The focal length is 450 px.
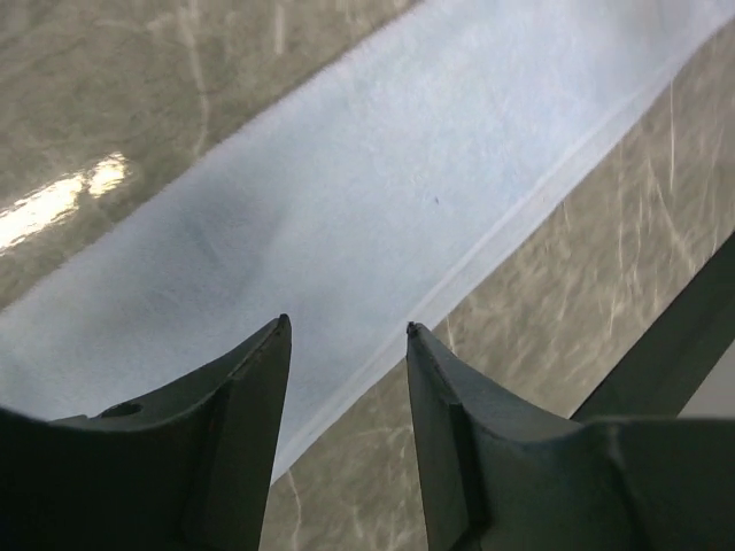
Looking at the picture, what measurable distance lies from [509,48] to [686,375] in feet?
1.308

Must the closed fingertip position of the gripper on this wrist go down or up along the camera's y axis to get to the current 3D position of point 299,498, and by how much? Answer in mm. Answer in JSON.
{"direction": "down", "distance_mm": 121}

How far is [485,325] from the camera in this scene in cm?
33.7

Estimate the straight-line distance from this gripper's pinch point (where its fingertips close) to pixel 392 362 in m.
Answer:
0.158

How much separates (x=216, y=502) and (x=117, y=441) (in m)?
0.038

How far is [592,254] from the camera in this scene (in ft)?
1.260

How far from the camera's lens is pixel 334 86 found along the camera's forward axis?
0.827ft

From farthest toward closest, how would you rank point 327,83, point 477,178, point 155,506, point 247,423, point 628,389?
point 628,389
point 477,178
point 327,83
point 247,423
point 155,506

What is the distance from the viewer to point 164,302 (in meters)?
0.229

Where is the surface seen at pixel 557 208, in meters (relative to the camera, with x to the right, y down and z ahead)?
(0.153, -0.056, 0.358)

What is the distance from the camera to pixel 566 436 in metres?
0.041

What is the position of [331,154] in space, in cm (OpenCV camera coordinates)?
(-2.0, -7.1, 25.7)

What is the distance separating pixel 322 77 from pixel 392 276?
12.4 centimetres

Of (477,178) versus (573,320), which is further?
(573,320)

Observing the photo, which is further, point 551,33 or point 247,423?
point 551,33

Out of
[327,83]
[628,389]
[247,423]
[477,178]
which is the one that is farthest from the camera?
[628,389]

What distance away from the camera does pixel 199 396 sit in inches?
3.25

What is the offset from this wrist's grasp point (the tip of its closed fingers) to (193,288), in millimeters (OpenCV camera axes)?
(-84, -12, 86)

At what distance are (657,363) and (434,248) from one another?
310 millimetres

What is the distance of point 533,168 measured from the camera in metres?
0.330

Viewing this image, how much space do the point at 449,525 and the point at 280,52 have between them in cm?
23.9

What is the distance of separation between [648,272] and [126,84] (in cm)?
44.9

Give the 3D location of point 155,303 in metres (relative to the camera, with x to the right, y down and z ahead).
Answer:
(-0.107, 0.013, 0.227)

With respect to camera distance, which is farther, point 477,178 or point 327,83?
point 477,178

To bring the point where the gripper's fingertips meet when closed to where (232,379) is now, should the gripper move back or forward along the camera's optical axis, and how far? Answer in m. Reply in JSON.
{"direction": "back", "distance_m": 0.057}

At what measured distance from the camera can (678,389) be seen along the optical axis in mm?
473

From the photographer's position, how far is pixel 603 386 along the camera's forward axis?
0.416 metres
